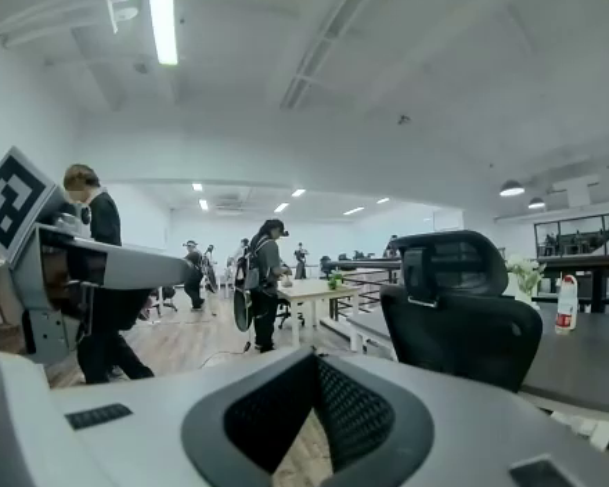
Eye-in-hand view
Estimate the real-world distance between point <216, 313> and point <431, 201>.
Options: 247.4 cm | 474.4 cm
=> 474.4 cm
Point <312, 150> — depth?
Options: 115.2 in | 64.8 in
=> 115.2 in
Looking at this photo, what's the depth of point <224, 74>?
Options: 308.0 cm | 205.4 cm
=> 205.4 cm
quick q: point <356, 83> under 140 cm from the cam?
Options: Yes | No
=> No
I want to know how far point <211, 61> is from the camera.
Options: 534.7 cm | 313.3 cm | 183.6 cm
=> 183.6 cm
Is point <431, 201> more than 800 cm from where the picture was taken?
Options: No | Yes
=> No
